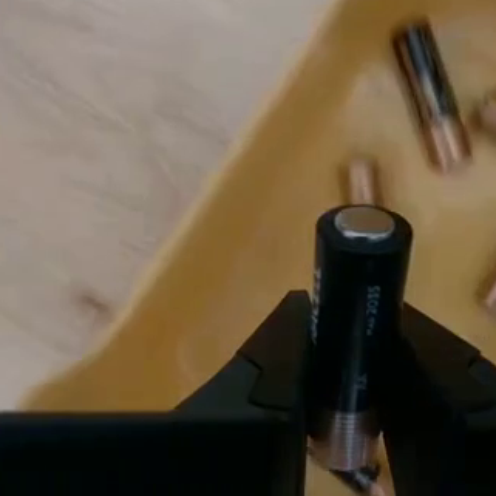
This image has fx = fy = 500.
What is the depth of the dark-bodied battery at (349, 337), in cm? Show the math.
Actual span: about 1.3 cm
Opposite edges: (310, 335), (392, 340)
Span in the image = sqrt((392 - 310)^2 + (340 - 335)^2) = 82 px
Depth = focal length * actual span / span in the image = 500 * 1.3 / 82 = 7.9 cm
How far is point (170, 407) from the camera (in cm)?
19.7
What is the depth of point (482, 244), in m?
0.175
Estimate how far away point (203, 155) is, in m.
0.186
